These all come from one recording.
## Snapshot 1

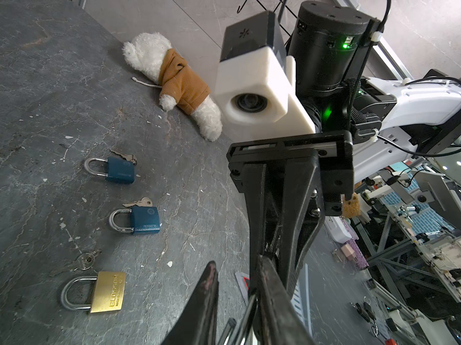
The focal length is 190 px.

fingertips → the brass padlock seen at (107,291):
18.3 cm.
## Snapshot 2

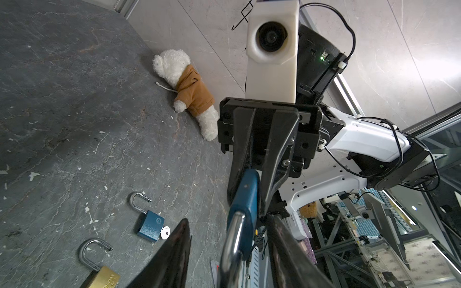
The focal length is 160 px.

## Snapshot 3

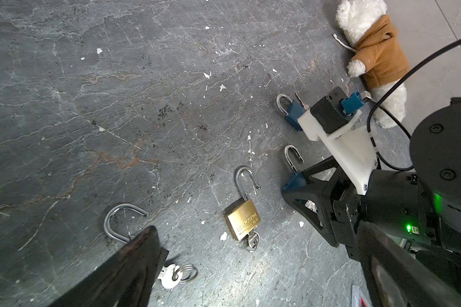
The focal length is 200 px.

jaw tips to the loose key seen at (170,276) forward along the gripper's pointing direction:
4.1 cm.
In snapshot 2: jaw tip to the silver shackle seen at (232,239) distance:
2.4 cm.
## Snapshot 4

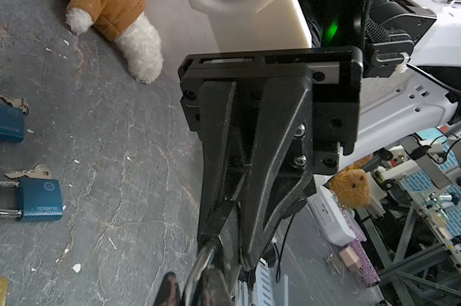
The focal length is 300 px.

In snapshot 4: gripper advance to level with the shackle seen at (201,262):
0.5 cm.
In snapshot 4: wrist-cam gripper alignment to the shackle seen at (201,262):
0.3 cm to the right, 0.8 cm up.
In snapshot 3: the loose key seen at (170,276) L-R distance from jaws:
7.6 cm to the left.
